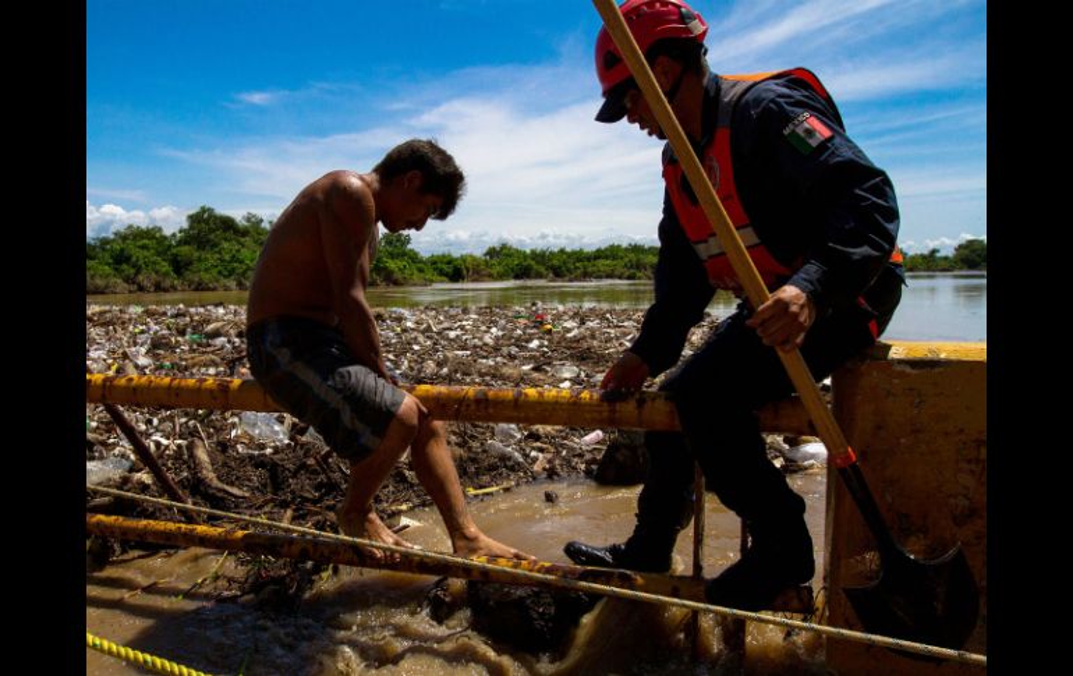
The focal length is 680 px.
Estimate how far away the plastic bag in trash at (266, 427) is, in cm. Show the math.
Edges: (239, 426), (288, 429)
Actual size ≈ 34.4 cm
Size in the image = √((288 - 239)² + (429 - 426)²) = 49 px
Distance from the camera = focal length · actual size / size in the image = 680 · 34.4 / 49 = 477.4 cm
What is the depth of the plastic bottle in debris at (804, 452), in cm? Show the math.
Edges: (786, 454), (827, 453)
Actual size ≈ 27.9 cm
Size in the image = √((827 - 786)² + (454 - 453)²) = 41 px
Distance from the camera = focal length · actual size / size in the image = 680 · 27.9 / 41 = 462.7 cm
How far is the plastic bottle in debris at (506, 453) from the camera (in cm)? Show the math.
Edges: (486, 444), (527, 462)
Actual size ≈ 31.0 cm
Size in the image = √((527 - 486)² + (462 - 444)²) = 45 px
Distance from the camera = focal length · actual size / size in the image = 680 · 31.0 / 45 = 468.4 cm
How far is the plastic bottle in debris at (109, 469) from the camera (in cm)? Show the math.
Edges: (86, 466), (132, 466)
Actual size ≈ 27.0 cm
Size in the image = 132 - 86 = 46 px
Distance from the camera = focal length · actual size / size in the image = 680 · 27.0 / 46 = 399.1 cm
